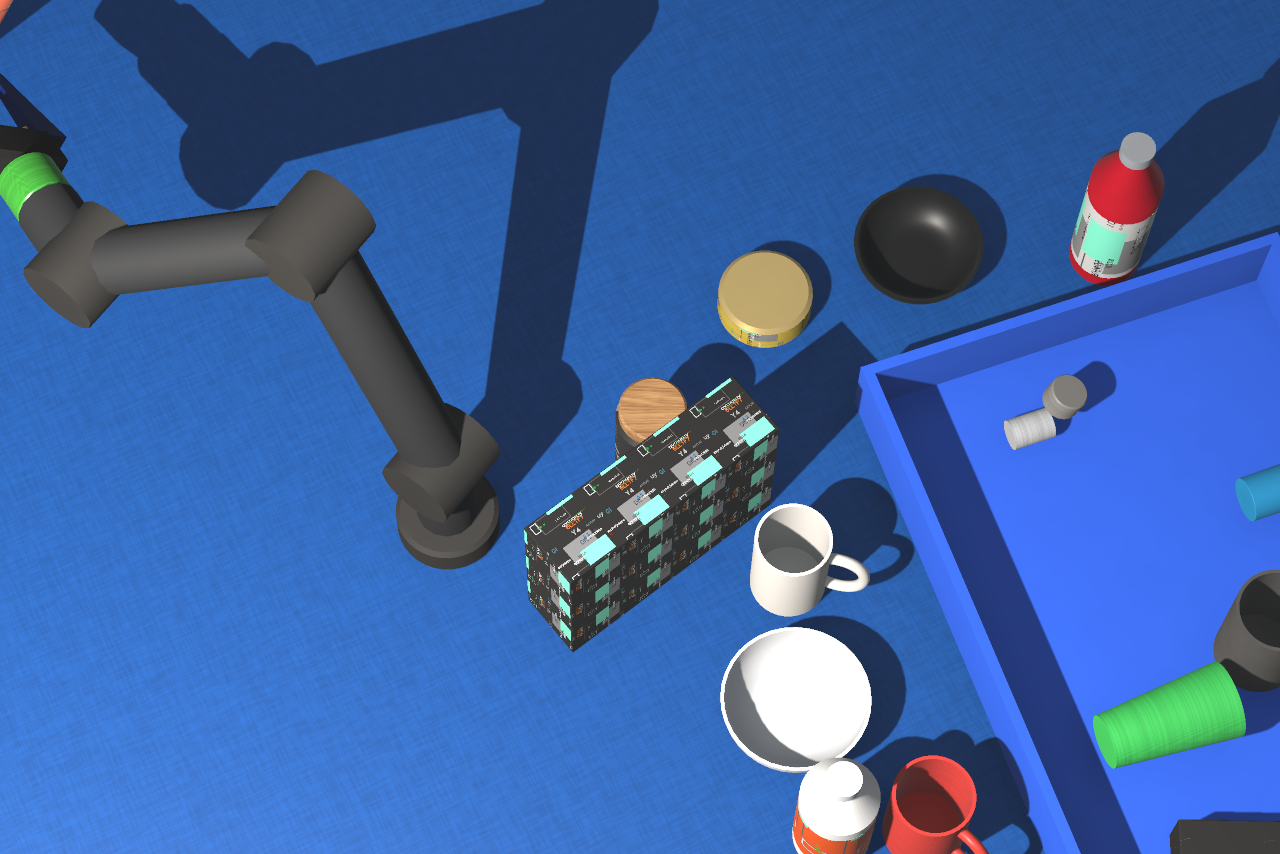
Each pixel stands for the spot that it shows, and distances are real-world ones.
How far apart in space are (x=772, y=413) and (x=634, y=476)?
0.248 meters

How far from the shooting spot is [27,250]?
2.818 m

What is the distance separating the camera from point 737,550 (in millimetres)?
2706

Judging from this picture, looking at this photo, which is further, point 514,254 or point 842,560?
point 514,254

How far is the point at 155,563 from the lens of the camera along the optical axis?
2695mm

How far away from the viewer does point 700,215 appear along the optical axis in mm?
2840

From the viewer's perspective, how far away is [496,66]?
2902 mm

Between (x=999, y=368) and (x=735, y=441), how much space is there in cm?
33.0

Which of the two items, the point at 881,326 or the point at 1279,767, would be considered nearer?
the point at 1279,767

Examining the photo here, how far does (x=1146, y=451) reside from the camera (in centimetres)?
274.5

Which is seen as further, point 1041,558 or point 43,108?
point 43,108

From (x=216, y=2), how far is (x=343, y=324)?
2.112 feet

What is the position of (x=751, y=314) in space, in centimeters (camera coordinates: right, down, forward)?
(10.0, -10.1, 276.0)

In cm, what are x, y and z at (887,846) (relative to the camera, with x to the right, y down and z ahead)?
(20.9, 35.3, 259.7)

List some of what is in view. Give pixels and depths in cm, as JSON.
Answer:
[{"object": "can", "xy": [765, 299], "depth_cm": 276.6}, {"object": "box", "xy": [651, 513], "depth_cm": 253.7}]

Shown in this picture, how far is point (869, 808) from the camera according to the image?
2490 mm

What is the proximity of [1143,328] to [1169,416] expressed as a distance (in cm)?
8.9

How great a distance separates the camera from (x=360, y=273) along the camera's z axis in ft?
7.794
